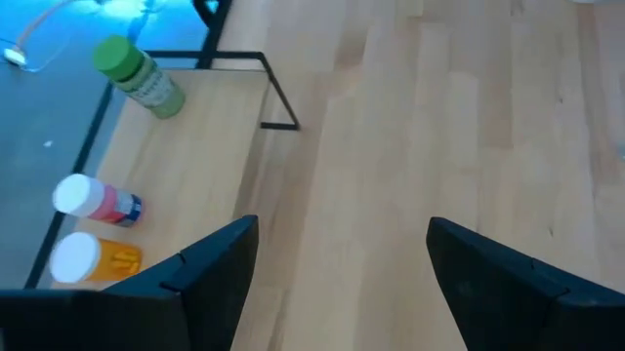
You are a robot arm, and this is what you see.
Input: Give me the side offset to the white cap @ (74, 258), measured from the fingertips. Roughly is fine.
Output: left: 23 centimeters
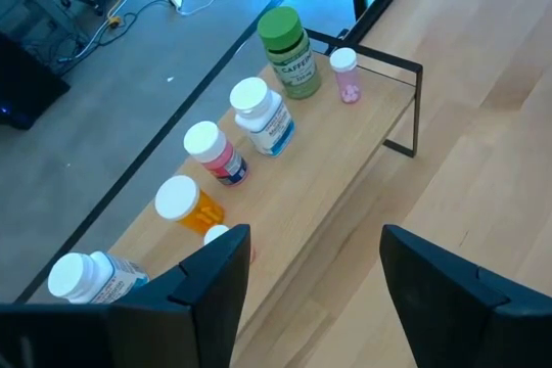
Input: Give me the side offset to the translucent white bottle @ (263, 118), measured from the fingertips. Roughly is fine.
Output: left: 3 centimeters
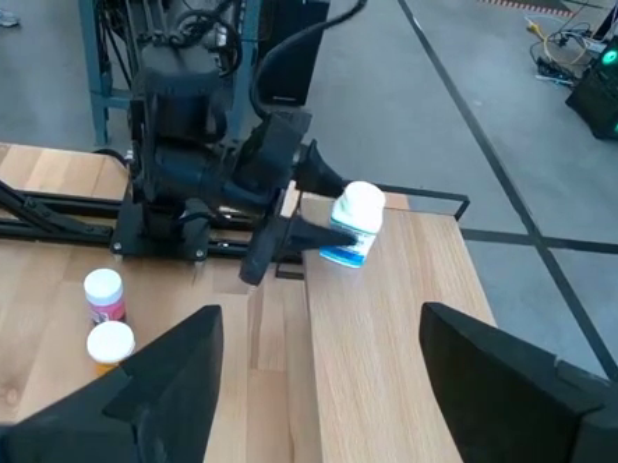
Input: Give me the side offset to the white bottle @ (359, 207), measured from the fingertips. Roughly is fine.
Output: right: 6 centimeters
